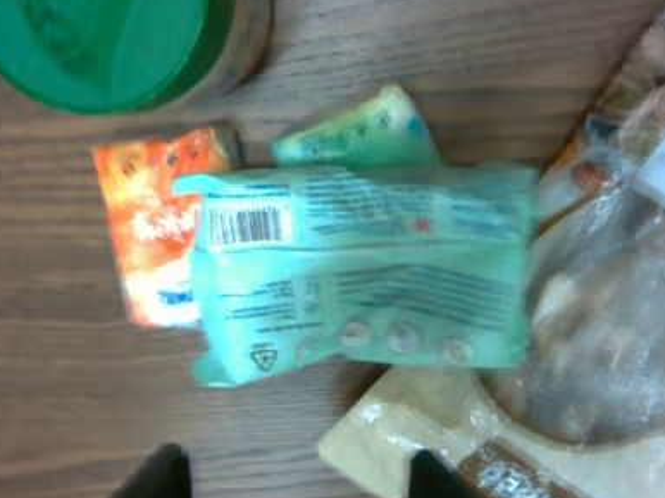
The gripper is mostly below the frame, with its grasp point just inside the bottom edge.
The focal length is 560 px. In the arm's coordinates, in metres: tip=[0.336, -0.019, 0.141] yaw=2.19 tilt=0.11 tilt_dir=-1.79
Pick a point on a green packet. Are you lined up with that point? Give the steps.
Green packet: at (362, 266)
Where the gripper would land: (335, 288)
Gap right in the image ≈ 0.008 m
Gap up in the image ≈ 0.006 m
Image right, in the arm's axes = (cos(yaw), sin(yaw)) = (cos(2.19), sin(2.19)) = (-0.580, 0.814)
Image up, in the arm's axes = (-sin(yaw), cos(yaw)) = (-0.814, -0.580)
Move = gap right × image right + gap up × image up = 0.008 × (-0.580, 0.814) + 0.006 × (-0.814, -0.580) = (-0.010, 0.003) m
Target = tip + move = (0.336, -0.019) + (-0.010, 0.003) = (0.326, -0.016) m
Length of the move = √((-0.010)² + 0.003²) = 0.010 m
Lined up (within 0.02 m)? 0.010 < 0.02, so yes
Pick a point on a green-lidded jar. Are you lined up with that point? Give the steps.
Green-lidded jar: at (114, 38)
Where the gripper would land: (335, 288)
Gap right in the image ≈ -0.055 m
Gap up in the image ≈ 0.072 m
Image right, in the arm's axes = (cos(yaw), sin(yaw)) = (cos(2.19), sin(2.19)) = (-0.580, 0.814)
Image up, in the arm's axes = (-sin(yaw), cos(yaw)) = (-0.814, -0.580)
Move = gap right × image right + gap up × image up = -0.055 × (-0.580, 0.814) + 0.072 × (-0.814, -0.580) = (-0.027, -0.087) m
Target = tip + move = (0.336, -0.019) + (-0.027, -0.087) = (0.309, -0.106) m
Length of the move = √((-0.027)² + (-0.087)²) = 0.091 m
Lined up (within 0.02 m)? 0.091 ≥ 0.02, so no
